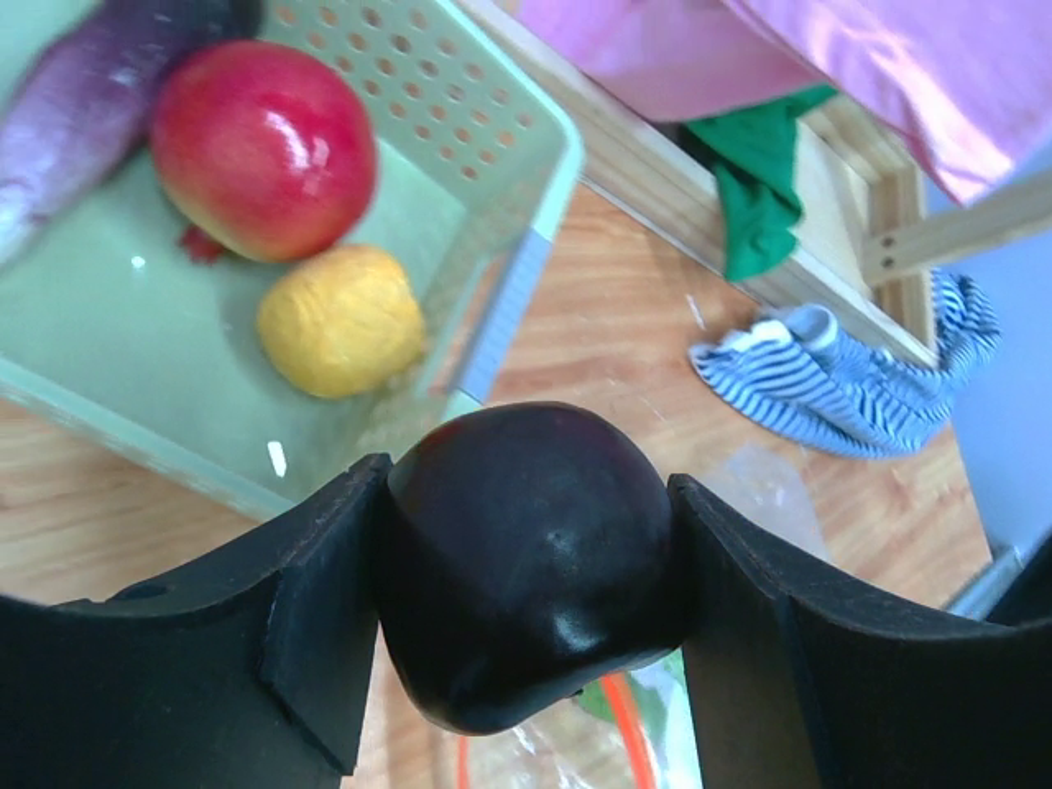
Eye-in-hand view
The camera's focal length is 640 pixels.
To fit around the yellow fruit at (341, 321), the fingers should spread 5.9 cm.
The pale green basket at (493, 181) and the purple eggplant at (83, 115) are 16.9 cm apart.
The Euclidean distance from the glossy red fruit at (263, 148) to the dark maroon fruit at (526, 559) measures 17.5 cm.
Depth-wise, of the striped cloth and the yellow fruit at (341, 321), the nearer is the yellow fruit.
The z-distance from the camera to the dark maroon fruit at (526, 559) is 10.3 cm.
